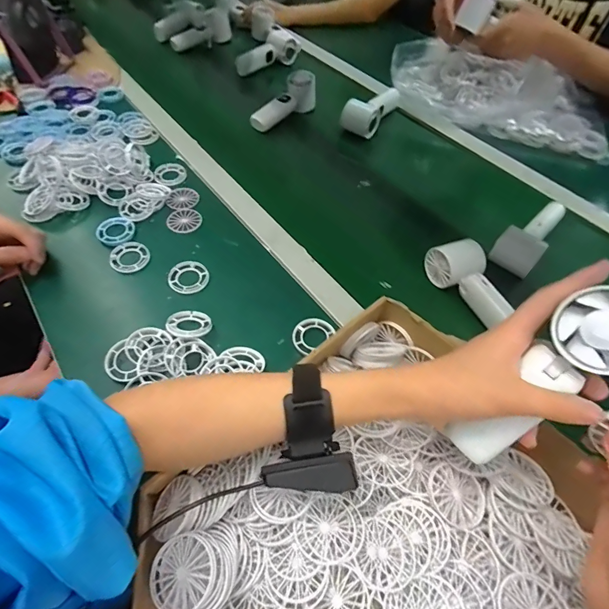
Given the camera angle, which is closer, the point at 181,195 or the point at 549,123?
the point at 181,195

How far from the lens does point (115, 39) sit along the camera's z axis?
99.2 centimetres

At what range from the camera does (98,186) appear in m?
0.59

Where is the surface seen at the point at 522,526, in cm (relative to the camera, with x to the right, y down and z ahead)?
(18.1, 18.5, 32.9)

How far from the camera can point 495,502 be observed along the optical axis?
13.15 inches

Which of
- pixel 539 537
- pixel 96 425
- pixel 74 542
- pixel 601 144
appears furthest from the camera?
pixel 601 144

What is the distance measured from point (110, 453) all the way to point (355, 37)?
128.7cm

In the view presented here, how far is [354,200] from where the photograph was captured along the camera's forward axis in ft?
2.87

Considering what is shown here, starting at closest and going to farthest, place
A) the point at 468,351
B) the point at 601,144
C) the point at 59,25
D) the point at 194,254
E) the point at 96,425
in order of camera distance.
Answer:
the point at 96,425, the point at 468,351, the point at 194,254, the point at 601,144, the point at 59,25

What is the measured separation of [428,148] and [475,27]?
0.27 meters

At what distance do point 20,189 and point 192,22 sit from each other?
0.66 metres

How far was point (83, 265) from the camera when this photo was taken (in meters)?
0.54

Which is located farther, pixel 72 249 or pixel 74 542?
pixel 72 249

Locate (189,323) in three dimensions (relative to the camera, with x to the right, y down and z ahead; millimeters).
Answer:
(-140, 23, 462)

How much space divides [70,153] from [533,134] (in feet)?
2.67

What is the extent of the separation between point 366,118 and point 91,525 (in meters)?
0.72

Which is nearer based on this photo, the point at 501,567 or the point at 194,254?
the point at 501,567

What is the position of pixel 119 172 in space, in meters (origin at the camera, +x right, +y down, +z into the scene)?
(-0.292, -0.207, 0.595)

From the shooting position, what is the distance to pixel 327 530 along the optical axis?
315 mm

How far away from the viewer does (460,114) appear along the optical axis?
763 millimetres

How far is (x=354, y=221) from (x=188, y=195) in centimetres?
41.7

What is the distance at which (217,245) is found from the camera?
0.54m

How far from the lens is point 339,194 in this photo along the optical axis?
861mm
